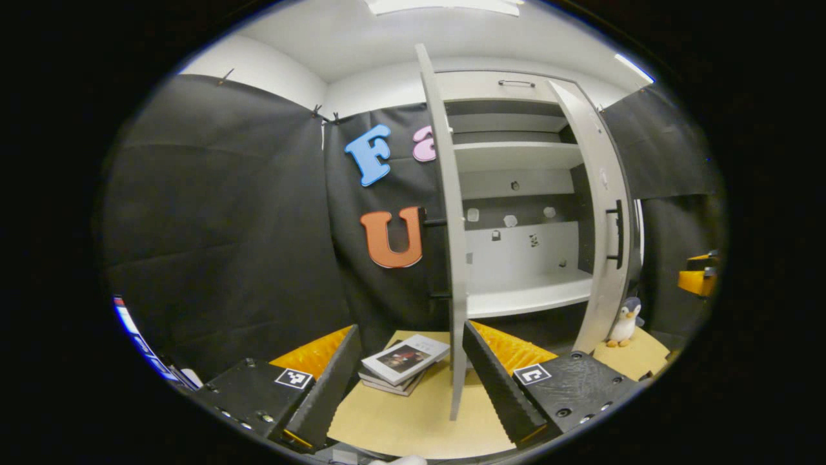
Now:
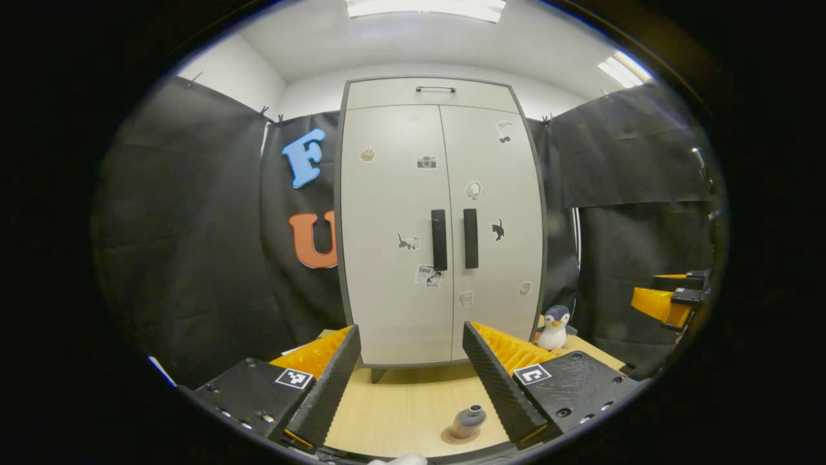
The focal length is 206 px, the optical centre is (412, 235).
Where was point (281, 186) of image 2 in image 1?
[349, 185]
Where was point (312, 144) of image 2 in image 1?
[378, 141]
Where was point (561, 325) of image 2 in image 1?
[633, 317]
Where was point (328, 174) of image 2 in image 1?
[399, 170]
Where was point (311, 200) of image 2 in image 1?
[383, 198]
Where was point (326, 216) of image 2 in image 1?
[401, 213]
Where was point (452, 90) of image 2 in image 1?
[531, 85]
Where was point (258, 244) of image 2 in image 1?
[328, 245]
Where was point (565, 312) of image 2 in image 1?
[638, 304]
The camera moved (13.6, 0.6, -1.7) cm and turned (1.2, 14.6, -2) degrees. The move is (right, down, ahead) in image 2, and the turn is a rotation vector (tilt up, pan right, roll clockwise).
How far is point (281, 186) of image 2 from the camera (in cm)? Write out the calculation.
In image 1: (349, 185)
Lens distortion: too large to triangulate
Depth: about 90.7 cm
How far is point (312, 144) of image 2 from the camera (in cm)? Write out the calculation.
In image 1: (378, 141)
Lens distortion: too large to triangulate
Depth: about 90.4 cm
